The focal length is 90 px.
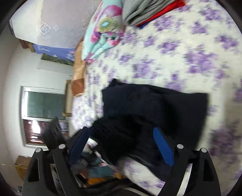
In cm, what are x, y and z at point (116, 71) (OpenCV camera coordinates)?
(-2.0, -11.3, 33.1)

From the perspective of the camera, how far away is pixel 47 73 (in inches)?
44.18

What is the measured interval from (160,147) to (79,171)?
0.192m

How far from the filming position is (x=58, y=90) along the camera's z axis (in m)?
1.333

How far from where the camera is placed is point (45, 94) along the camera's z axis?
1210 mm

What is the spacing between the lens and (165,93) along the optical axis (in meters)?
0.176

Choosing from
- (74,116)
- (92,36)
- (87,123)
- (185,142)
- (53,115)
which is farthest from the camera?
(53,115)

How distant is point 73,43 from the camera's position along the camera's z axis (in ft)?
2.452

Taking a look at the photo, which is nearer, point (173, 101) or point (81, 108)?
point (173, 101)

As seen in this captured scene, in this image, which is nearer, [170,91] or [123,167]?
[170,91]

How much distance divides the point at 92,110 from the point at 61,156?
477 mm

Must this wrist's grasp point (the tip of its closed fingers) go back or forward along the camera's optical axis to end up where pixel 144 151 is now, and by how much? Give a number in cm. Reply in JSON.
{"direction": "forward", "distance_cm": 6.0}

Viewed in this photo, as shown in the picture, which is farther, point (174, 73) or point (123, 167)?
point (123, 167)

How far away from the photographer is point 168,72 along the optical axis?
7.03 inches

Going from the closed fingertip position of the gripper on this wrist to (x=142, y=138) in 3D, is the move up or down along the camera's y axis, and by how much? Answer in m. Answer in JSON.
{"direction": "down", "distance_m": 0.046}

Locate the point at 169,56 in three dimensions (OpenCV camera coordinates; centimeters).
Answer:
(11.0, -10.6, 17.3)

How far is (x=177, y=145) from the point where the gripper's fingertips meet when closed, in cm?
7.9

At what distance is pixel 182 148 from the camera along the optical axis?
0.062 metres

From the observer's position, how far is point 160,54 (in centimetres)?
19.2

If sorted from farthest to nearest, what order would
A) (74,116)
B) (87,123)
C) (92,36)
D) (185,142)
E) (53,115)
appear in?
(53,115)
(74,116)
(87,123)
(92,36)
(185,142)

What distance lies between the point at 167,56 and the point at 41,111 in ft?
6.264

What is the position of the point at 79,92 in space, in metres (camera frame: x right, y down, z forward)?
(-0.358, -0.087, 0.737)

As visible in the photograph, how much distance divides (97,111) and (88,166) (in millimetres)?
313

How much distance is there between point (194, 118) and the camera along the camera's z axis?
116mm

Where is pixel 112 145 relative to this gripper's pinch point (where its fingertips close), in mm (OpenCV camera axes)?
(-23, 69, 83)

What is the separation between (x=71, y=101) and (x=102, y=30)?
143.5cm

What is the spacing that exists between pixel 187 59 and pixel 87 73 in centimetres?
62.5
